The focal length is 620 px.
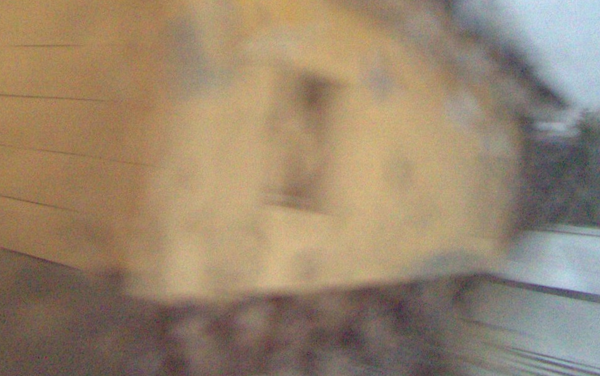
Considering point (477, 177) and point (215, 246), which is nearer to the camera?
point (215, 246)

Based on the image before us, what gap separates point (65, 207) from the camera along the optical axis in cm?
306

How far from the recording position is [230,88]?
3.74 m

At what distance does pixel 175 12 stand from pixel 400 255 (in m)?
3.51

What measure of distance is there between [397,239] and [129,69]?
3.48 metres

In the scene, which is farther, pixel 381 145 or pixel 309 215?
pixel 381 145

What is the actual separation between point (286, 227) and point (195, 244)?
903mm

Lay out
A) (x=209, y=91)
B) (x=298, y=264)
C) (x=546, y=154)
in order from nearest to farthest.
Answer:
(x=209, y=91)
(x=298, y=264)
(x=546, y=154)

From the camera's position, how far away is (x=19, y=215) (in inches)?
129

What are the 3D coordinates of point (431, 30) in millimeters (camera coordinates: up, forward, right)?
(1388, 5631, 1211)

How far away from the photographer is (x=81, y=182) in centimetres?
301

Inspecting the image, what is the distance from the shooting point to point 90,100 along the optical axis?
304 cm

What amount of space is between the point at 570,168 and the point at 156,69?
937 centimetres

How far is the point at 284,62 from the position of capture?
313cm

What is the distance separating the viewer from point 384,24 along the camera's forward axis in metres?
5.39

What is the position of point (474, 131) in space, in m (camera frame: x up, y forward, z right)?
(0.67, 7.54, 2.15)

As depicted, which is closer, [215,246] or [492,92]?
[215,246]

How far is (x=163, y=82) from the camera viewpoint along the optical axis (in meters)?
3.28

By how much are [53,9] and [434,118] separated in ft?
13.8

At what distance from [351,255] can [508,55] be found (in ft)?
10.8

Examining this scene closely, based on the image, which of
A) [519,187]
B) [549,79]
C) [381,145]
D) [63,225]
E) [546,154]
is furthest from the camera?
[546,154]

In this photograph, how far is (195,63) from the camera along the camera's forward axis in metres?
3.53

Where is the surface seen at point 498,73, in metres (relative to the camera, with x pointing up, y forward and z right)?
(1.24, 6.93, 2.24)
